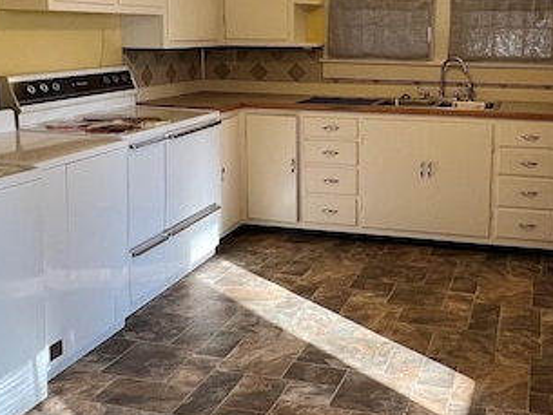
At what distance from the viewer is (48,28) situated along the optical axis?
361 cm

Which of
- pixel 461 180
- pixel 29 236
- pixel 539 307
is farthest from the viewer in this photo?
pixel 461 180

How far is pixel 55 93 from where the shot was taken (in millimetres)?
3572

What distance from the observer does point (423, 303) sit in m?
3.42

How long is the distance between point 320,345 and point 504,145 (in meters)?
1.69

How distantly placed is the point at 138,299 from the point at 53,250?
0.69 meters

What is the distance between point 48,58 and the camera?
3624mm

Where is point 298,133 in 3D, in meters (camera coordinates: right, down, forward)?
(0.14, -0.48, 4.33)

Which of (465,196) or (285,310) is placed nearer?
(285,310)

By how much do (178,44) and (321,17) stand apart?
1070mm

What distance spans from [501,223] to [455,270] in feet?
1.47

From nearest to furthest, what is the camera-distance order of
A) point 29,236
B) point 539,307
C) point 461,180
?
point 29,236 → point 539,307 → point 461,180

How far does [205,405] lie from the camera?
2643 mm

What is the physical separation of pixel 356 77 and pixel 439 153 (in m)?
0.97

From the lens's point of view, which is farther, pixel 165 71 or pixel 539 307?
pixel 165 71

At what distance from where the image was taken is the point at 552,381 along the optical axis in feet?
8.64

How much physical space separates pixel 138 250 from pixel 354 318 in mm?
1057

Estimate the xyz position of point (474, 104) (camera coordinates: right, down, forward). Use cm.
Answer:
(127, -66, 420)

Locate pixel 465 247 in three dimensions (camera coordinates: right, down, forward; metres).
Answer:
(1.19, 0.25, 4.19)

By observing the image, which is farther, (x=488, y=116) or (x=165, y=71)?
(x=165, y=71)

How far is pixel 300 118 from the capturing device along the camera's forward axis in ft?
14.1

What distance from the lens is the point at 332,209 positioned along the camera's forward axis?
4381mm

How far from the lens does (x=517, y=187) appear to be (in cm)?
389
